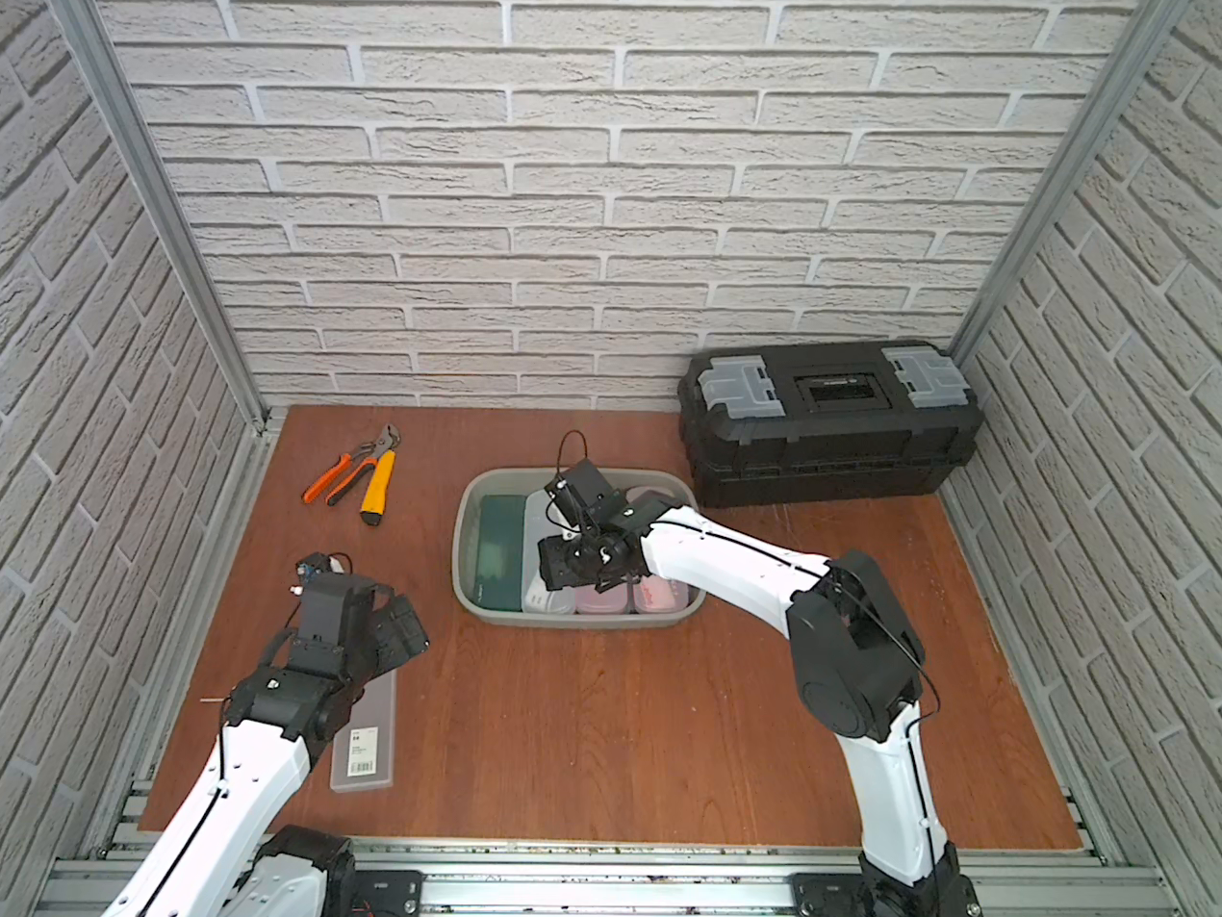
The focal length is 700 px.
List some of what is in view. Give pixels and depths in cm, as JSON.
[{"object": "dark green pencil case", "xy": [500, 572], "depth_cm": 100.2}, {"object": "orange handled pliers", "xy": [336, 480], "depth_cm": 112.6}, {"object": "yellow handled cutter", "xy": [372, 509], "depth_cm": 109.0}, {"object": "black plastic toolbox", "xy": [825, 423], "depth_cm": 99.9}]
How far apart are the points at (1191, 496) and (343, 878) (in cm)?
94.9
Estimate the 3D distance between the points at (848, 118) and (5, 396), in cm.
100.7
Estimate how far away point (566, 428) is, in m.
1.221
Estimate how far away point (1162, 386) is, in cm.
77.4
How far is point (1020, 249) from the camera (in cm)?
98.1
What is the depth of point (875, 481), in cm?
102.9
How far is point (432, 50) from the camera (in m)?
0.817
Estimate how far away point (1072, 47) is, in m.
0.816
